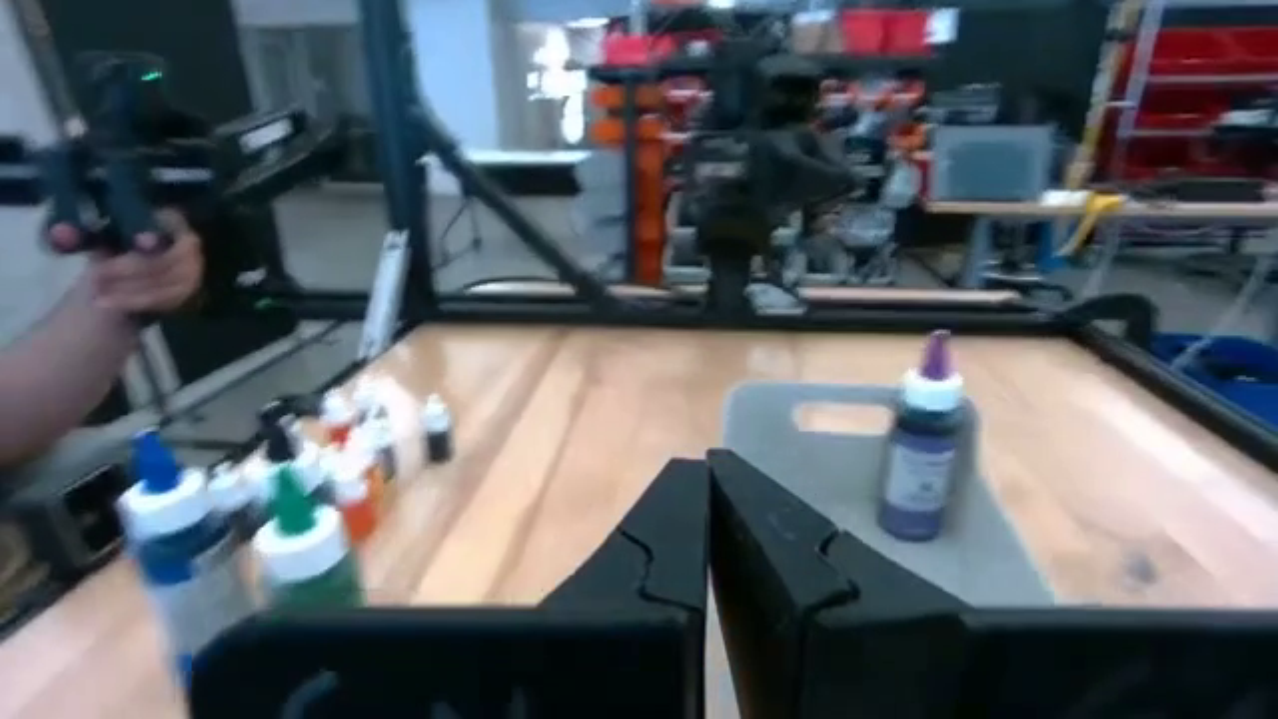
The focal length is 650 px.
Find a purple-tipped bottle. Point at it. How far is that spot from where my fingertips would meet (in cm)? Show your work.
Where the fingertips would meet: at (705, 472), depth ≈ 10.9 cm
Purple-tipped bottle: at (925, 432), depth ≈ 34.4 cm
Ahead = object depth - fingertip depth = 34.4 - 10.9 = 23.5 cm
Right of the fingertips ≈ 14.0 cm
Down from the fingertips ≈ 1.9 cm
Total distance = √(ahead² + right² + down²) = √(23.5² + 14.0² + 1.9²) = 27.4 cm
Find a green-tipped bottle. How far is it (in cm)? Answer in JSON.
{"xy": [308, 562], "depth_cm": 22.8}
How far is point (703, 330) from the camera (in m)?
0.722
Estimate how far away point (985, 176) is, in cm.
203.1
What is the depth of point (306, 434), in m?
0.506
